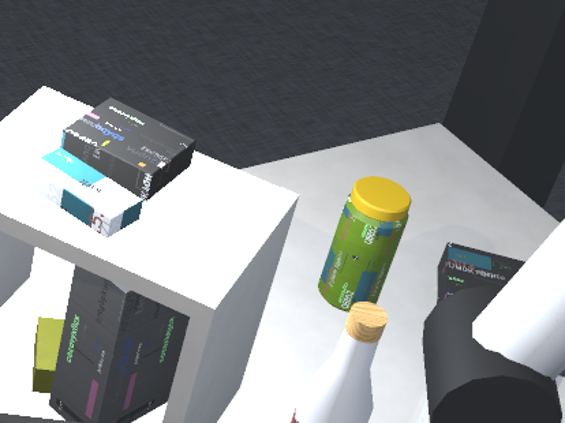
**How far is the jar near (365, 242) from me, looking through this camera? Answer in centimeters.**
139 cm

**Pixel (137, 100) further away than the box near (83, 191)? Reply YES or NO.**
YES

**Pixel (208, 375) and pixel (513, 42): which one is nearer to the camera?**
pixel (208, 375)

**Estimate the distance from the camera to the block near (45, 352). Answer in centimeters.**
122 cm

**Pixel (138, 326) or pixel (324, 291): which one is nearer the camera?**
pixel (138, 326)

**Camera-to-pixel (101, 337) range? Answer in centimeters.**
113 cm

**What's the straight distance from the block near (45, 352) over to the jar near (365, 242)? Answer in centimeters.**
35 cm

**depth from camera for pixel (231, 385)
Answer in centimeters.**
126 cm

